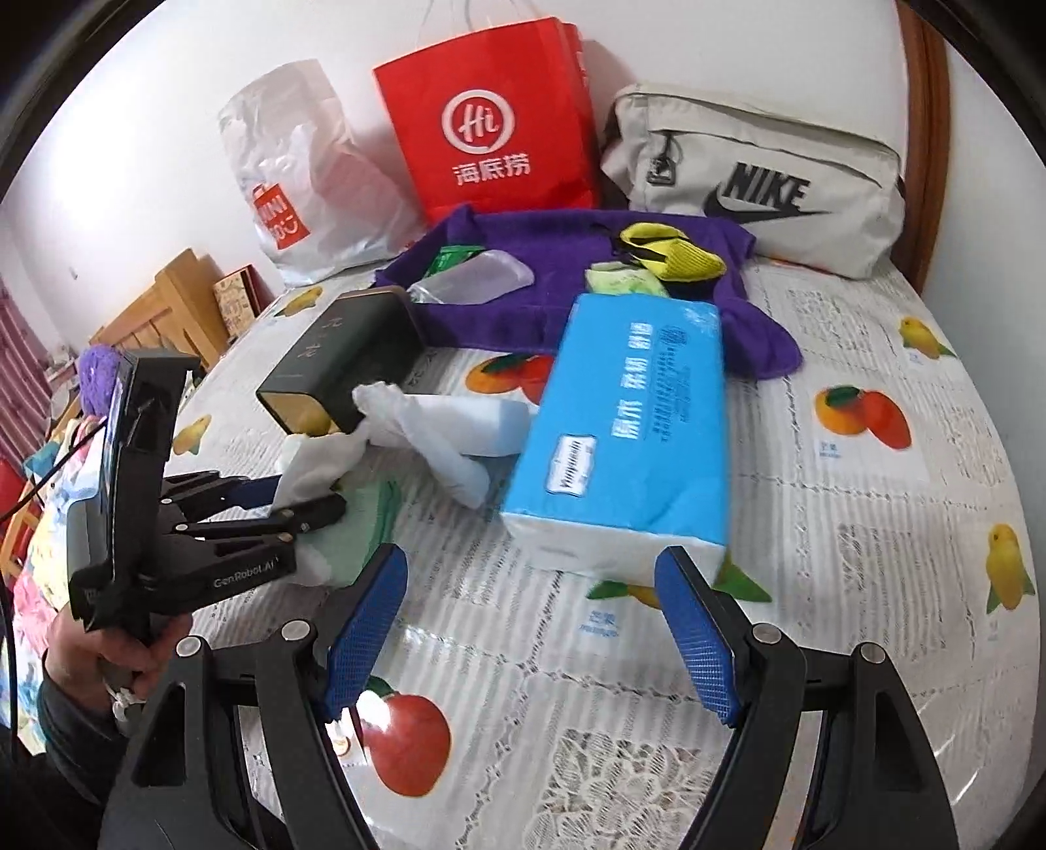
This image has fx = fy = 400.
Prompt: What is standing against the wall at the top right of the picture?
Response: A Nike bag

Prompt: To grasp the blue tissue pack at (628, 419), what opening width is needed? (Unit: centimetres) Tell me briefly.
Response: roughly 8.5 cm

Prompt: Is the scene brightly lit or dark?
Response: Brightly lit

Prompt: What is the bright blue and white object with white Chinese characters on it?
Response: It is a wrapped pack that looks like tissues.

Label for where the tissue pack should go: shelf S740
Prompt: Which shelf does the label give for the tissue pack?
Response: Shelf S740

